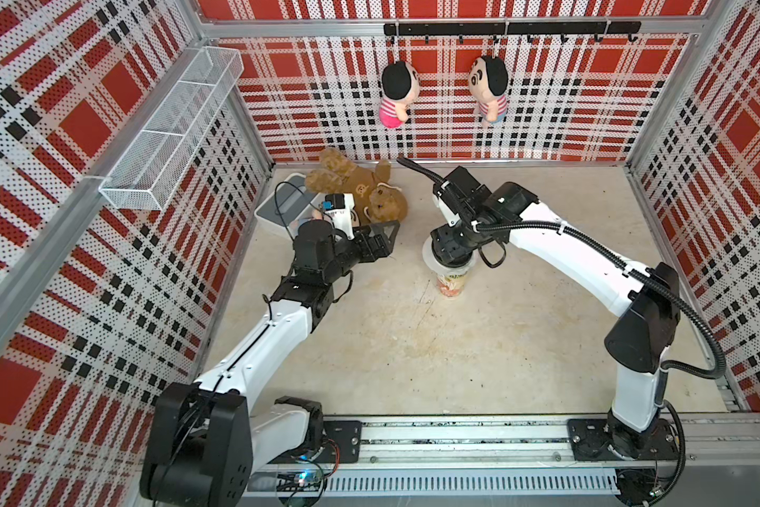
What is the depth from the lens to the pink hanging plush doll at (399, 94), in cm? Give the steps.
Edge pixels: (399, 60), (399, 127)
True span ≈ 16.7 cm
Apparent span = 127 - 60 = 67 px
Focal length ≈ 390 px
Distance = focal length * true span / apparent span = 390 * 16.7 / 67 = 97.2 cm
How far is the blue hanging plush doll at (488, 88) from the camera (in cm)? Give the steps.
Edge pixels: (488, 55), (488, 120)
True span ≈ 15.7 cm
Apparent span = 120 - 55 = 65 px
Distance = focal length * true span / apparent span = 390 * 15.7 / 65 = 94.2 cm
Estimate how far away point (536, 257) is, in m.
0.562
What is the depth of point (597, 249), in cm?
50.3
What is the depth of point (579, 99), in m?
1.118
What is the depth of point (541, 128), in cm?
121.0
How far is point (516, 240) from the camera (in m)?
0.562
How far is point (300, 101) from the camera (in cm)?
110.9
